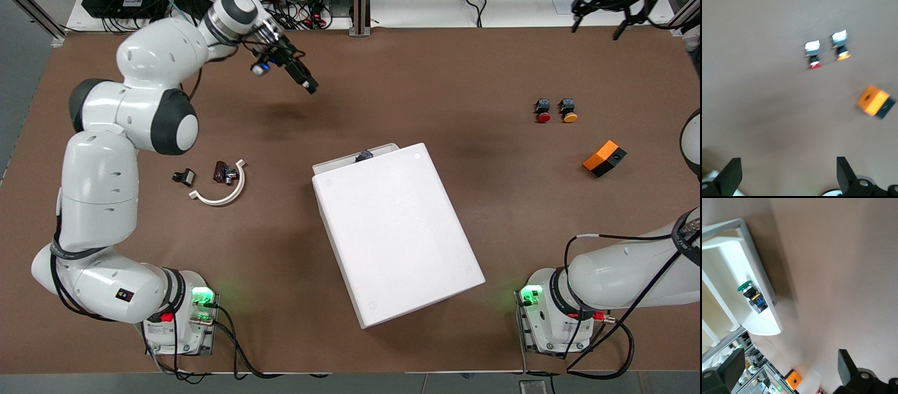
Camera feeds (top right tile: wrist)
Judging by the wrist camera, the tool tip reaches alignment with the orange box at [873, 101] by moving up.
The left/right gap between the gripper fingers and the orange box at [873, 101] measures 9.1 inches to the right.
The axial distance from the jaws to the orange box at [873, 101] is 12.3 inches.
